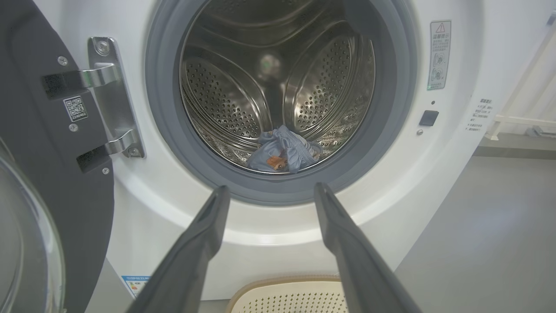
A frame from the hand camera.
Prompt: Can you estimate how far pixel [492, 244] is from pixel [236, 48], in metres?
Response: 0.977 m

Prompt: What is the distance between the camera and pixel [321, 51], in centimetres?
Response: 51.3 cm

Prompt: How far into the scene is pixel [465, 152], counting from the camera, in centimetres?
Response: 30.4 cm

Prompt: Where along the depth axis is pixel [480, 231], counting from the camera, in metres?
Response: 0.696 m

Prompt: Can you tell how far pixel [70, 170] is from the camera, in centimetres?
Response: 17.8 cm

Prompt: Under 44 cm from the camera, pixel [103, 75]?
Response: yes

